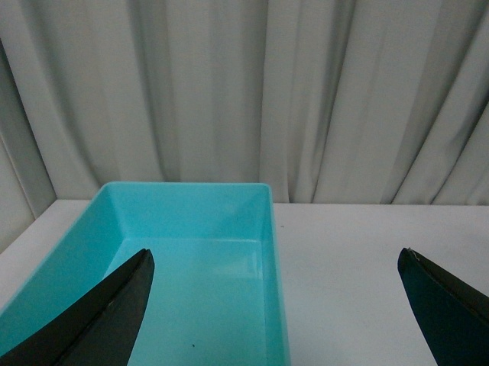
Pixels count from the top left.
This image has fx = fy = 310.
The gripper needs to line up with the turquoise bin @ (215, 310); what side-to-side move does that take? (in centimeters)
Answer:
Left: 4.5 centimetres.
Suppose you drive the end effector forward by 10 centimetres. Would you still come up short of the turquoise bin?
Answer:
Yep.
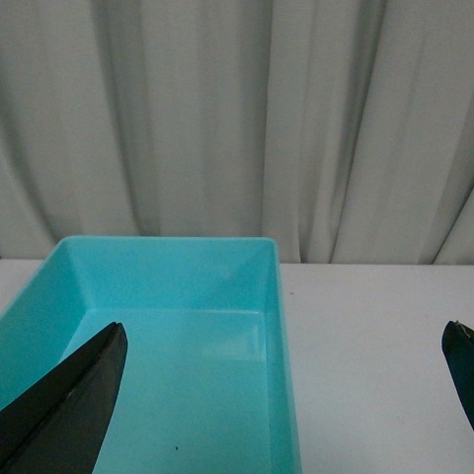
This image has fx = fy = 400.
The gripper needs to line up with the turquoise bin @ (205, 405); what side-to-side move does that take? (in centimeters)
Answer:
Left: 4.4 centimetres.
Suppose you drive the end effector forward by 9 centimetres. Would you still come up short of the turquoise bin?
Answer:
Yep.
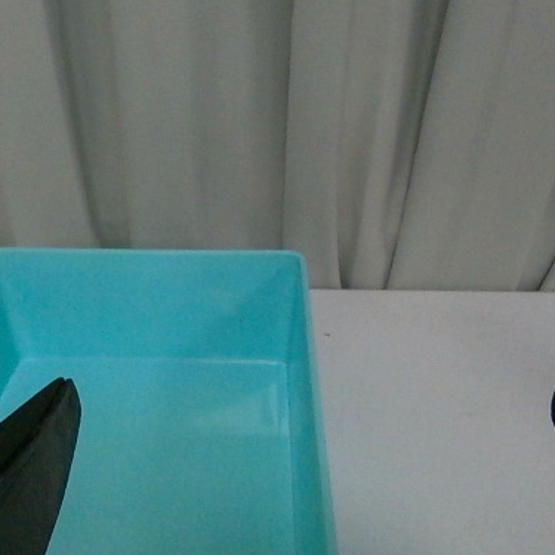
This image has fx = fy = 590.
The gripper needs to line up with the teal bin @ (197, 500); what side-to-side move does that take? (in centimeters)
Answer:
Left: 4.4 centimetres.
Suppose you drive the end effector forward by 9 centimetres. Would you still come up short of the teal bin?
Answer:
Yep.
